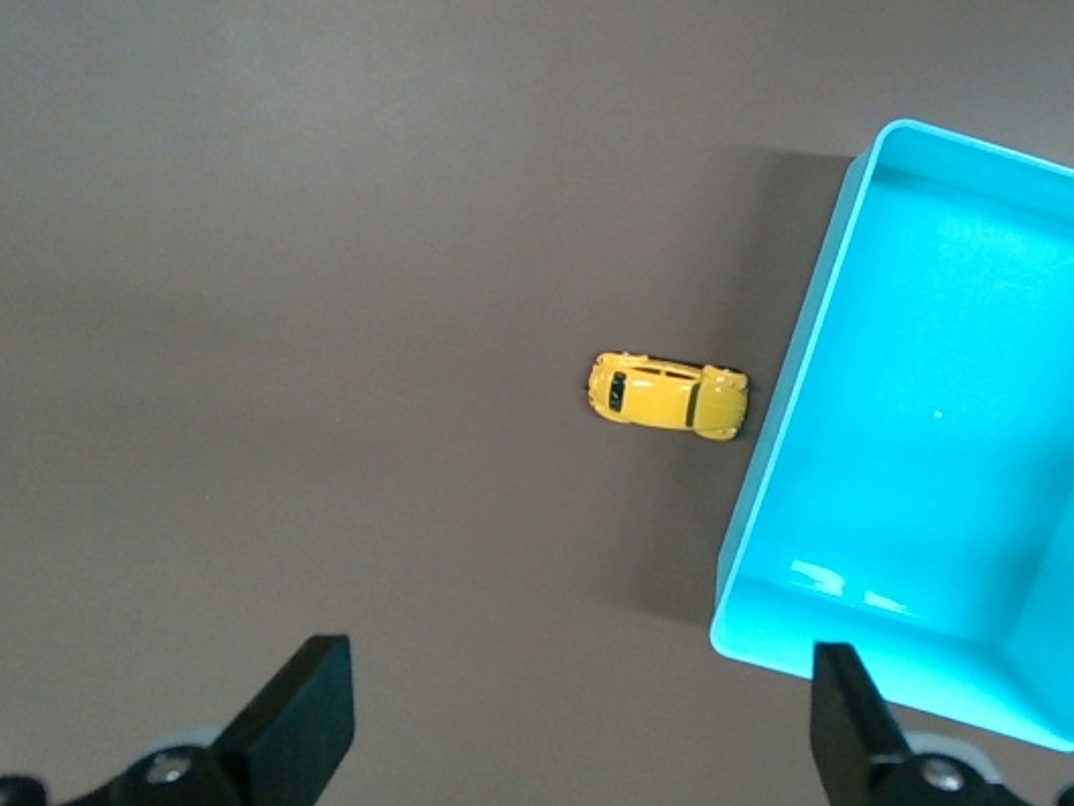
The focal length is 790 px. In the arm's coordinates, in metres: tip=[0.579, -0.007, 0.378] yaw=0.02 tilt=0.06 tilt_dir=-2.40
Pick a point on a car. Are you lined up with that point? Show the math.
Car: at (668, 398)
Spot straight below the gripper: (642, 381)
Error right in the picture ~ 0.017 m
Error up in the picture ~ -0.011 m
Picture right, in the arm's axes = (cos(yaw), sin(yaw)) = (cos(0.02), sin(0.02)) = (1.000, 0.020)
Picture up, in the arm's axes = (-sin(yaw), cos(yaw)) = (-0.020, 1.000)
Move = error right * picture right + error up * picture up = 0.017 * (1.000, 0.020) + (-0.011) * (-0.020, 1.000) = (0.017, -0.011) m
Target = tip + move = (0.579, -0.007) + (0.017, -0.011) = (0.596, -0.018) m
Length of the move = sqrt(0.017**2 + (-0.011)**2) = 0.02025 m
Lined up (within 0.02 m)? 0.02025 >= 0.02, so no
